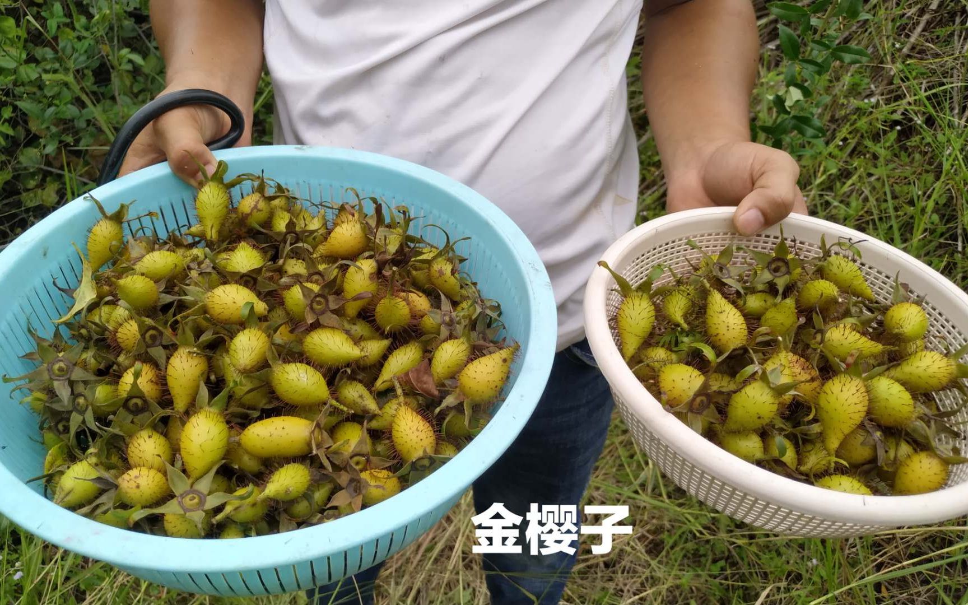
Give an estimate of the distance between the spiky fruit @ <840, 408> and the green leaf @ <82, 289>.
[A] 0.237 meters
[B] 0.362 meters
Answer: B
Using depth, how far is pixel <461, 211> from pixel <831, 255>?
[A] 0.197 meters
[B] 0.090 meters
[C] 0.133 meters
[D] 0.290 meters
Answer: A
What is the true 3D distance from pixel <358, 167> to pixel <870, 432>?
[A] 0.121 meters
[B] 0.444 meters
[C] 0.187 meters
[D] 0.288 meters
Answer: D
Estimate how far from the lens the spiky fruit @ <840, 408> is.
[A] 0.441 meters
[B] 0.750 meters
Answer: A
What distance separates the green leaf @ <82, 289> from the camera?
[A] 0.464 meters
[B] 1.003 meters
[C] 0.215 meters
Answer: A
From where this photo was taken, how far away is pixel <870, 432>?
[A] 0.452 meters
[B] 0.699 meters
[C] 1.079 meters
[D] 0.293 meters
Answer: A
Depth of pixel <831, 255> from the viewer?
[A] 1.031 meters
[B] 0.507 meters
[C] 2.099 meters
Answer: B
From the camera, how far is pixel <358, 167>?
[A] 0.511 meters
[B] 0.267 meters
[C] 0.140 meters
Answer: A
